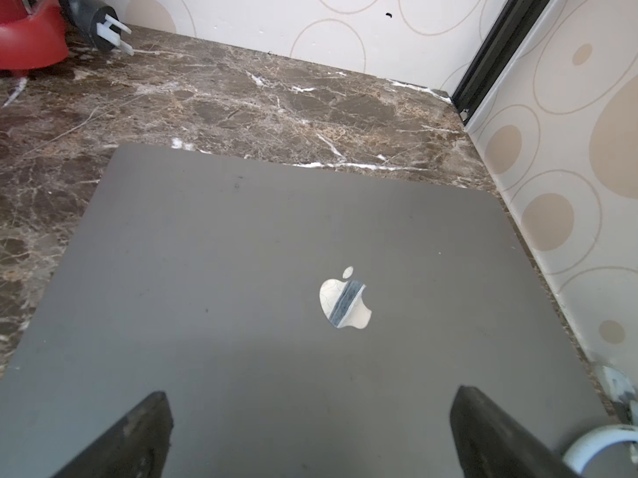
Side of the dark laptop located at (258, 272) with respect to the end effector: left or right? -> Left
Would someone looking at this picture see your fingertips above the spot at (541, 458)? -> Yes
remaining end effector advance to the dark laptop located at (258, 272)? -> 8.4cm
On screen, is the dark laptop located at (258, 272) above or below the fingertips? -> Above
